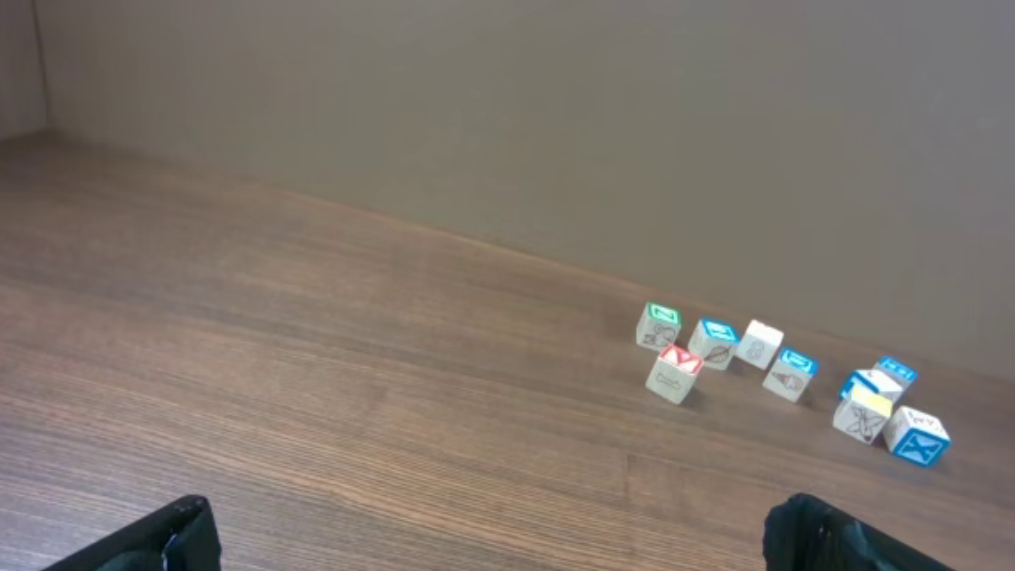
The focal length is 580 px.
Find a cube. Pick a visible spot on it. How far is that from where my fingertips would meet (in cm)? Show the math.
Where the fingertips would meet: at (498, 526), depth ≈ 9.5 cm
Cube: at (918, 442), depth ≈ 44.6 cm
Ahead = object depth − fingertip depth = 44.6 − 9.5 = 35.1 cm
Right of the fingertips ≈ 32.4 cm
Down from the fingertips ≈ 6.0 cm
Total distance = √(ahead² + right² + down²) = √(35.1² + 32.4² + 6.0²) = 48.1 cm
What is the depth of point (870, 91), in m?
0.51
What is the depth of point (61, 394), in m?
0.31
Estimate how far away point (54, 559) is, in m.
0.23
